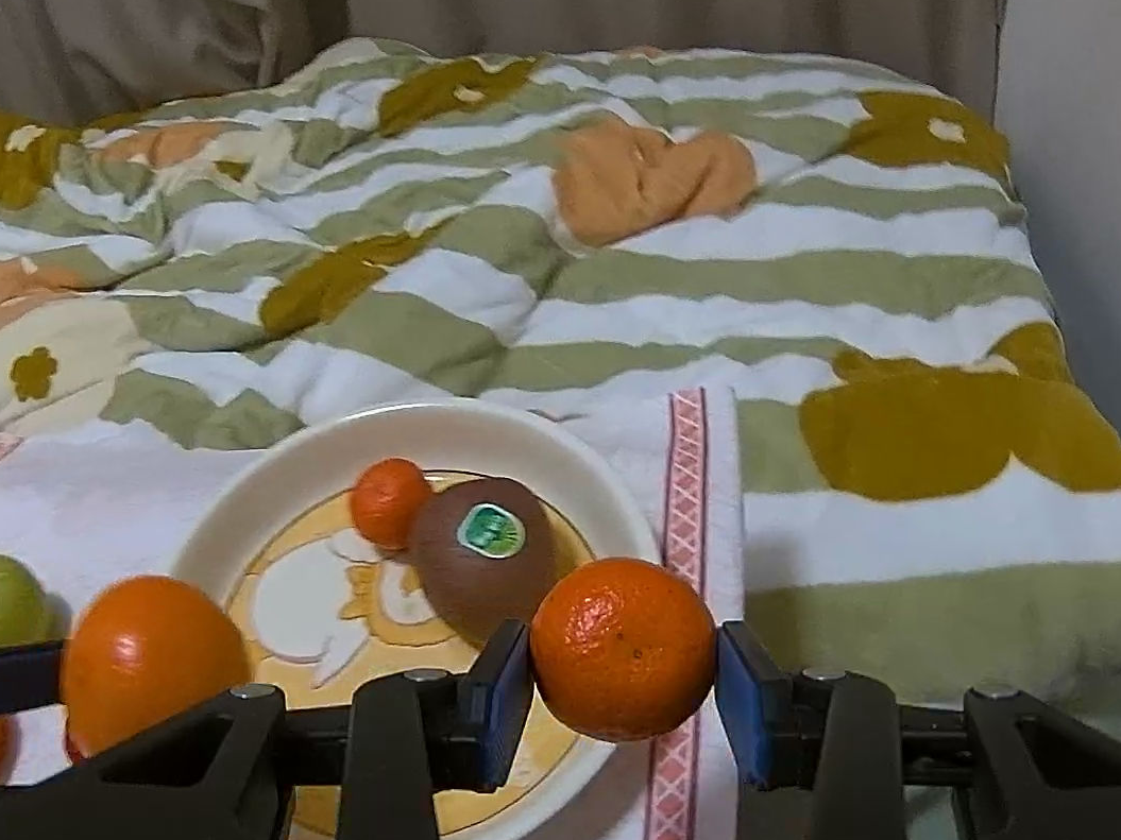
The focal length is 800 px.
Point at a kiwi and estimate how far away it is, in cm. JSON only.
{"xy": [479, 548], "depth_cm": 26.5}
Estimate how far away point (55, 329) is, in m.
0.73
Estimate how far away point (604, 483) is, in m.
0.29
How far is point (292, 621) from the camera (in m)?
0.30
